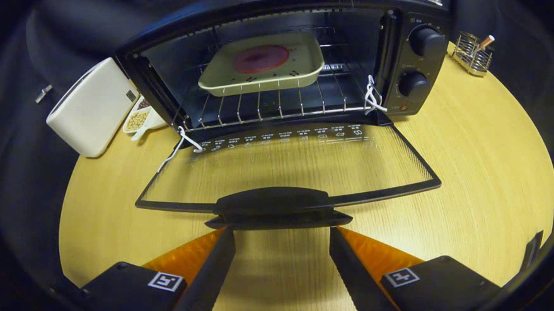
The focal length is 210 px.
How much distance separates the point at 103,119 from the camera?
12.45 inches

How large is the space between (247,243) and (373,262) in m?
0.153

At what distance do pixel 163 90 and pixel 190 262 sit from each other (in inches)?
8.36

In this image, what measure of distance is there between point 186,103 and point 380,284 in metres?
0.288

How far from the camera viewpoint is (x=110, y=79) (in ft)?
1.017

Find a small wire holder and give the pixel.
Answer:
(473, 54)

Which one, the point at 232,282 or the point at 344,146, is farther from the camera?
the point at 344,146

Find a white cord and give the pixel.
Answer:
[197,147]

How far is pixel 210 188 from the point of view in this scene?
25.1 cm

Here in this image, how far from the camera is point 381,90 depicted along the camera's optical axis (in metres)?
0.213

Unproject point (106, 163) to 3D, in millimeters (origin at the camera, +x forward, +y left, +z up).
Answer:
(342, 376, -24)

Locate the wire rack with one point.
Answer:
[273,103]

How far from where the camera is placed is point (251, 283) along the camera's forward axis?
0.589ft

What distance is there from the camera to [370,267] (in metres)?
0.084

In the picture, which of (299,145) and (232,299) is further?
(299,145)

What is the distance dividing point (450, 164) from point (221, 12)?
31.5 cm

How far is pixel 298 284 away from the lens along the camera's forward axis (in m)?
0.170

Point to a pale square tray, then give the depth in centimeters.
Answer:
(304,79), 20.5 centimeters

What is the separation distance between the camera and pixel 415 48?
0.144 metres

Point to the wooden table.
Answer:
(487, 166)

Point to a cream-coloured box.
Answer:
(90, 106)

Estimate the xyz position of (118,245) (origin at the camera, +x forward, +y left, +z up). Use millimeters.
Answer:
(232, 261, -173)

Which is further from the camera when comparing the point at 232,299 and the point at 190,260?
the point at 232,299
